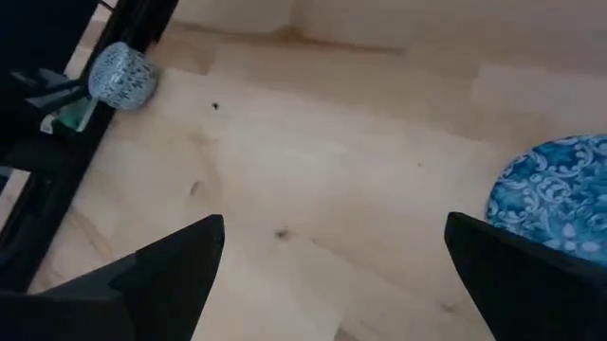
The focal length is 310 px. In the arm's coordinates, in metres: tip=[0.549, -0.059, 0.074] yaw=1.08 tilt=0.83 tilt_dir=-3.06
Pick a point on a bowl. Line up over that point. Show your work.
Bowl: at (555, 194)
Spot straight below the gripper: (391, 241)
Gap right in the picture ≈ 0.069 m
Gap up in the picture ≈ 0.009 m
Picture right, in the arm's axes = (cos(yaw), sin(yaw)) = (cos(1.08), sin(1.08)) = (0.471, 0.882)
Picture up, in the arm's axes = (-sin(yaw), cos(yaw)) = (-0.882, 0.471)
Move = gap right × picture right + gap up × picture up = 0.069 × (0.471, 0.882) + 0.009 × (-0.882, 0.471) = (0.025, 0.065) m
Goal = tip + move = (0.549, -0.059) + (0.025, 0.065) = (0.574, 0.006) m
Distance to move = √(0.025² + 0.065²) = 0.070 m
Lined up before moving (within 0.02 m)? 0.070 ≥ 0.02, so no
